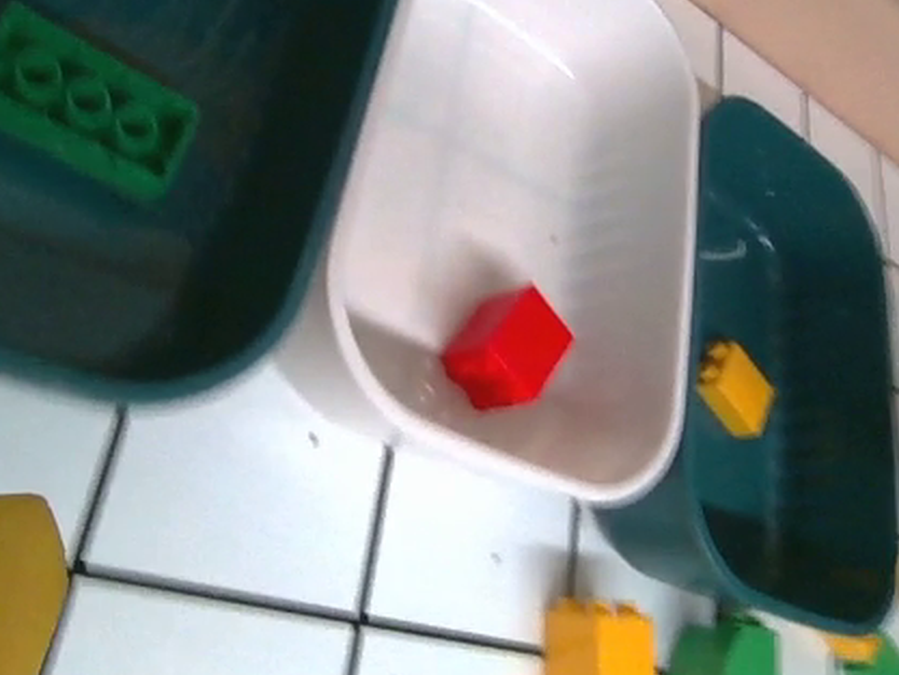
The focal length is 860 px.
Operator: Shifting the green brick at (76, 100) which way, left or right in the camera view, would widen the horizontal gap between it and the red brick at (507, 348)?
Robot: left
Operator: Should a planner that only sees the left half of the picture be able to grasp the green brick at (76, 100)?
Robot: yes
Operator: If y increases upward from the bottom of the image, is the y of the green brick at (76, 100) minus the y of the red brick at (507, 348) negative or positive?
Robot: positive
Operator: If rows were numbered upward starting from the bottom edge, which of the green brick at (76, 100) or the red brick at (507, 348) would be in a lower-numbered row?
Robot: the red brick
